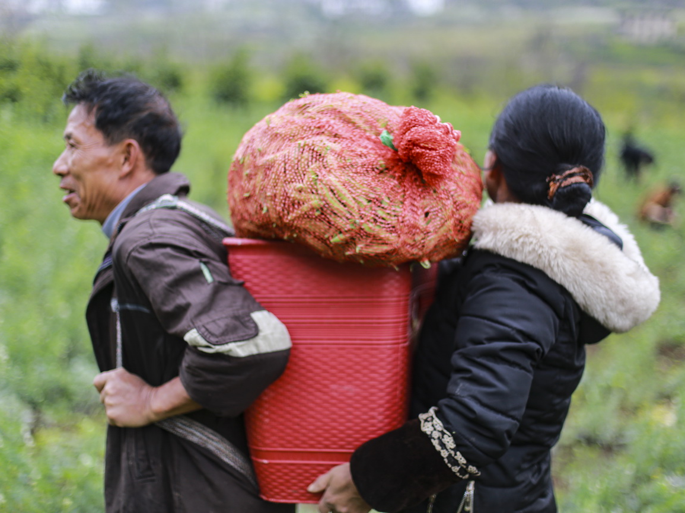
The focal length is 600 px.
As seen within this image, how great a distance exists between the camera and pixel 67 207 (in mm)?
5344

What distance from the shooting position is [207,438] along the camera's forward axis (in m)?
1.52

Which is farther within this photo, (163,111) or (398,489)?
(163,111)

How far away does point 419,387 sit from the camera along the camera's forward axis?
1532 mm

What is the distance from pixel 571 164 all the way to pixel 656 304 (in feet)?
1.24

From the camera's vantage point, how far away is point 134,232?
1.41m

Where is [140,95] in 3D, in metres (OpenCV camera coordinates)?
(-0.57, -0.46, 1.71)

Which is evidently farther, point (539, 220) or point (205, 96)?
point (205, 96)

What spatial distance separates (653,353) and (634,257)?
3668mm

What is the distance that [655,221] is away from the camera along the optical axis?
314 inches

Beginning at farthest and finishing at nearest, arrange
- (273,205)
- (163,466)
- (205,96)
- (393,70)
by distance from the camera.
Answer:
1. (393,70)
2. (205,96)
3. (163,466)
4. (273,205)

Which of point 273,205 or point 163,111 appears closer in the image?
point 273,205

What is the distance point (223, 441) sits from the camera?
153 cm

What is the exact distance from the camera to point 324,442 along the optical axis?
144cm

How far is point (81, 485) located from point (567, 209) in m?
2.23

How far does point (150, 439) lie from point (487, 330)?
0.89m

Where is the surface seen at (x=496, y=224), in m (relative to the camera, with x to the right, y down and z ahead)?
(0.34, -0.07, 1.34)

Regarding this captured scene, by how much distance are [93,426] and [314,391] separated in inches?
88.1

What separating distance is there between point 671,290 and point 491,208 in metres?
5.34

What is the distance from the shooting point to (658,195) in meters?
8.19

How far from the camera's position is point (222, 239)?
5.13ft

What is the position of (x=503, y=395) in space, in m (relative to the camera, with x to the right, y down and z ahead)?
(0.33, 0.29, 1.23)

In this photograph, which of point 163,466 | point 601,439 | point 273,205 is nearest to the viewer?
point 273,205
